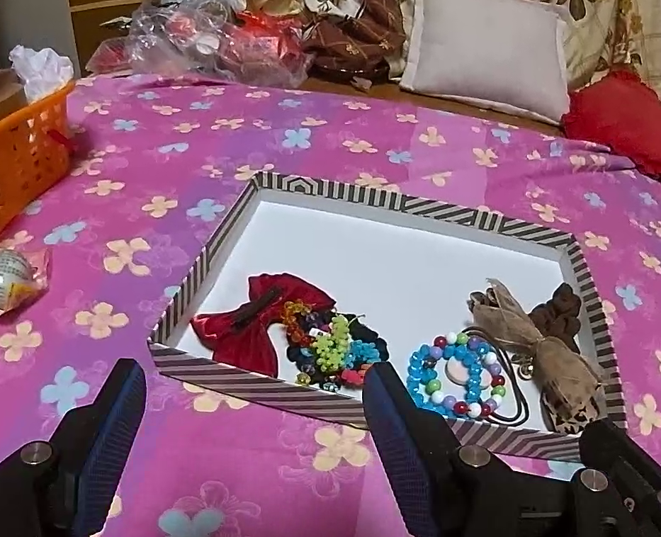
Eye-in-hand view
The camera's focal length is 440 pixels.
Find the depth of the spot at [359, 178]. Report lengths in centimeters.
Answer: around 50.6 centimeters
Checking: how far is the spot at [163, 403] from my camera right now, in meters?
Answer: around 0.265 meters
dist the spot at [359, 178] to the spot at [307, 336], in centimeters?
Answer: around 26.8 centimeters
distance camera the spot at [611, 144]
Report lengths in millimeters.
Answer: around 703 millimeters
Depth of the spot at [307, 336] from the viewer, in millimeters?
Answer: around 290 millimeters
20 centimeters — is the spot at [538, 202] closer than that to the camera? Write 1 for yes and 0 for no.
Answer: 0
